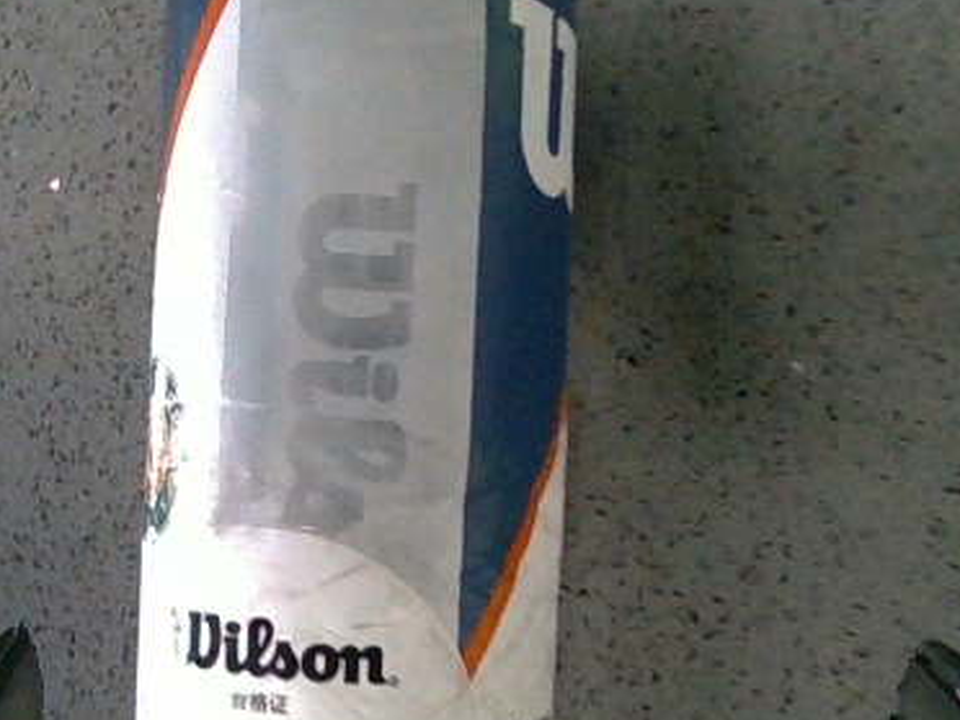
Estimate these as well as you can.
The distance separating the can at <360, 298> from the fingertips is 6 centimeters.
